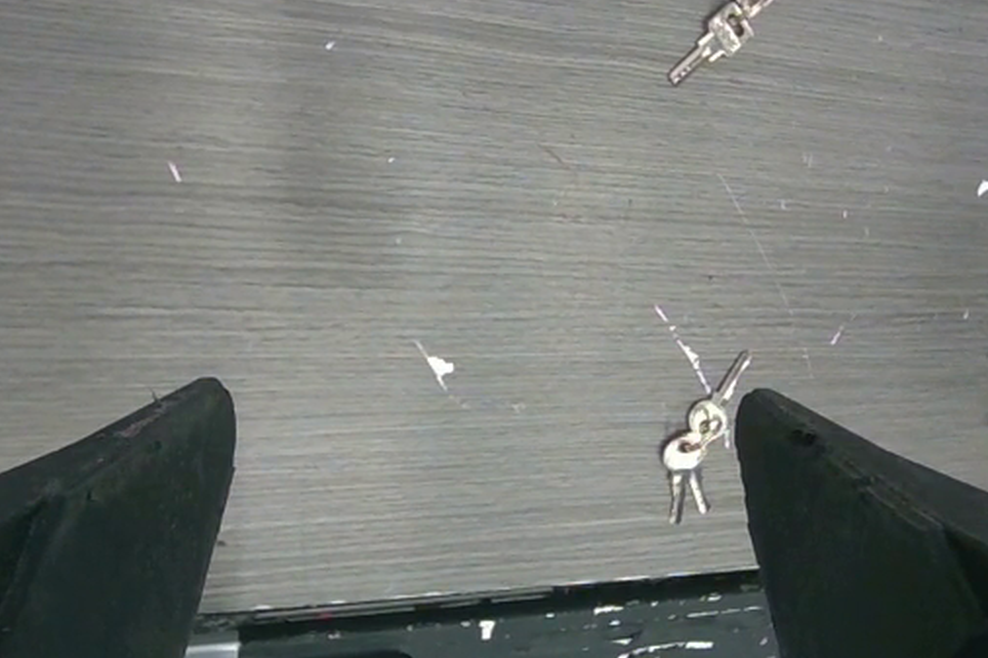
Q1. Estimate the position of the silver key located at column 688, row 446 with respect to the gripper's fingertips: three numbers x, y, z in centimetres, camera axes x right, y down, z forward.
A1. (8.9, 5.1, 22.7)

